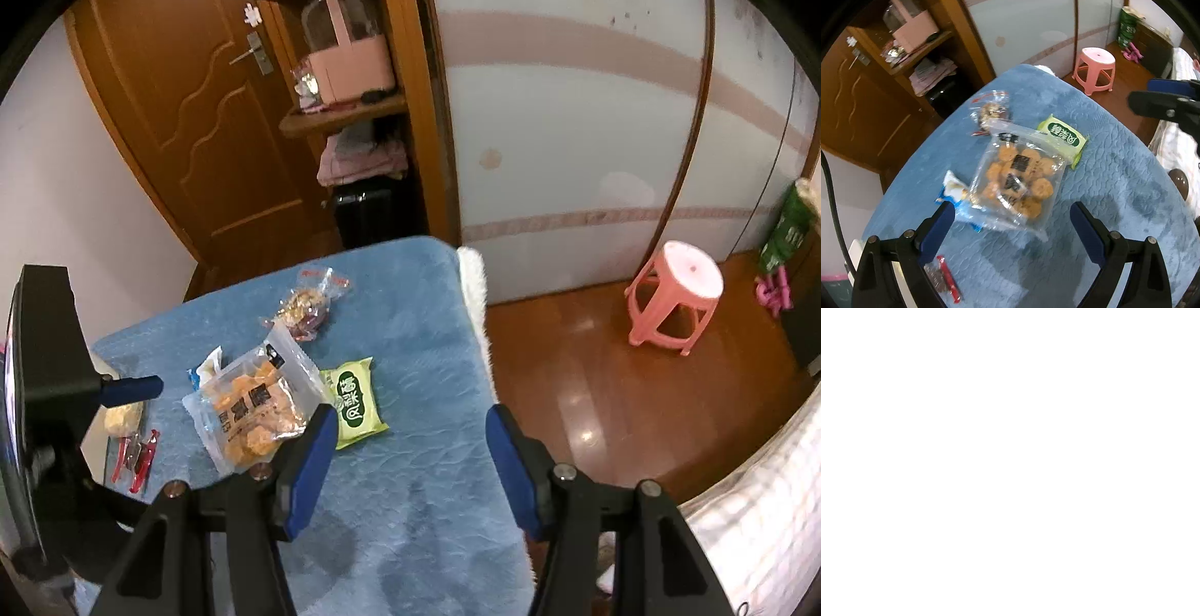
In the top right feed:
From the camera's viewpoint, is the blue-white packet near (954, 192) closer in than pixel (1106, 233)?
no
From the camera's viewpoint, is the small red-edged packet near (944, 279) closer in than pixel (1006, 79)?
yes
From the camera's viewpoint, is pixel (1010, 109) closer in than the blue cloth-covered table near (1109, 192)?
no
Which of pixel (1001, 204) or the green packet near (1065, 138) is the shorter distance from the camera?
pixel (1001, 204)
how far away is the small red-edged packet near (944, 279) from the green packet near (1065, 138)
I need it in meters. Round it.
0.27 meters
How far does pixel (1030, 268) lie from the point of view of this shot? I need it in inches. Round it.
6 inches
